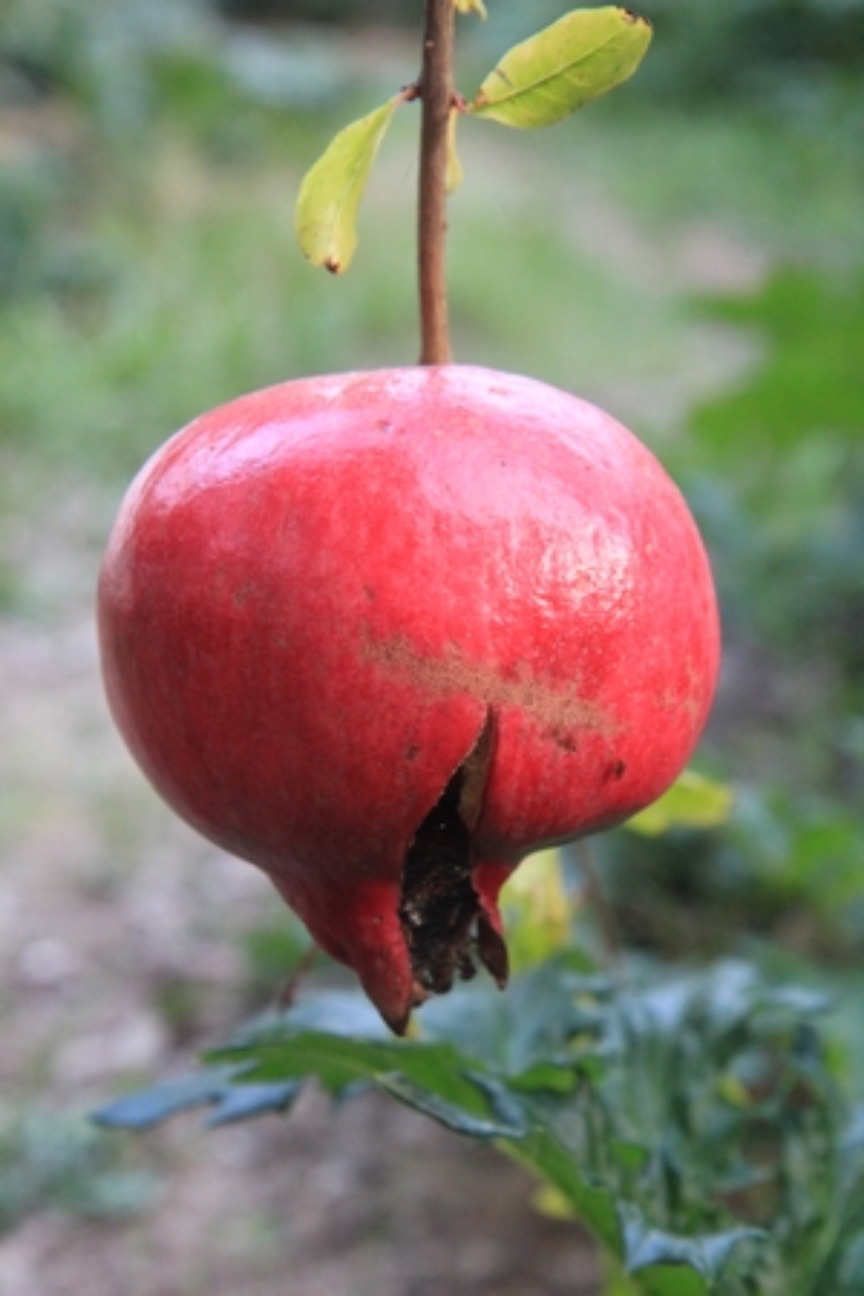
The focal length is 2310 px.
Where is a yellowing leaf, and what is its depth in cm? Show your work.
Position in the image: (341, 191)
Edges: (312, 263), (398, 96)
Apparent span = sqrt((398 - 312)^2 + (263 - 96)^2) = 188 px
Physical span ≈ 2.9 cm
Distance = focal length * physical span / apparent span = 2310 * 2.9 / 188 = 35.6 cm
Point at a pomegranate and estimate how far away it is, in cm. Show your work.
Position in the image: (404, 649)
Edges: (110, 695), (709, 597)
Apparent span = sqrt((709 - 110)^2 + (695 - 597)^2) = 607 px
Physical span ≈ 8.5 cm
Distance = focal length * physical span / apparent span = 2310 * 8.5 / 607 = 32.3 cm
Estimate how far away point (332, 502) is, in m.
0.320
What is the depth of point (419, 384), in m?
0.337
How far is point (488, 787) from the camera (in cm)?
32.4
